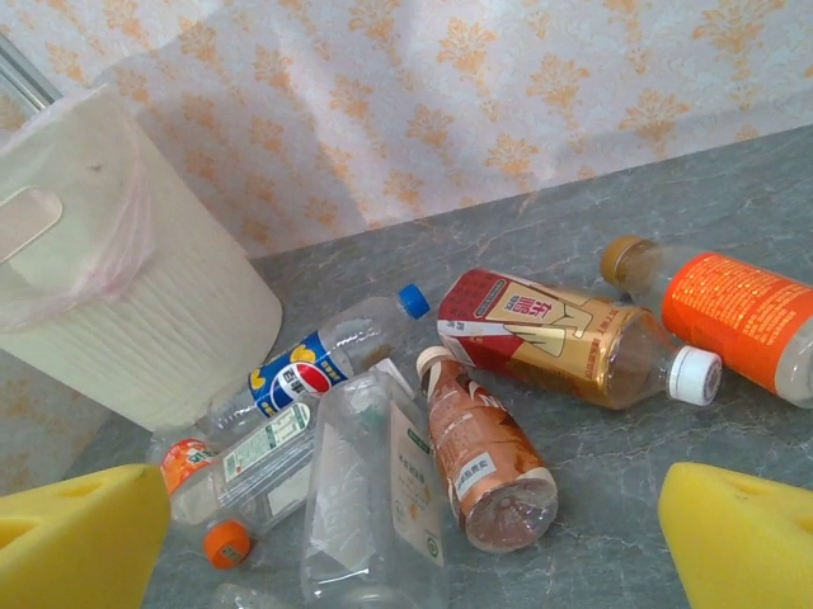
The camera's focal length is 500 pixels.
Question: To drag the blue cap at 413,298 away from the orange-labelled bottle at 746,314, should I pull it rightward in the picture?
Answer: no

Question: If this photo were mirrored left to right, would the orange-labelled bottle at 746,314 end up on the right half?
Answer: no

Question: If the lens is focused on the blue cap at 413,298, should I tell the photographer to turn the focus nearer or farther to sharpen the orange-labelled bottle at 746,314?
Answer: nearer

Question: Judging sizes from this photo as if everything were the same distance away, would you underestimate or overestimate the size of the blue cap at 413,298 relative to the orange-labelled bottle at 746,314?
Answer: underestimate

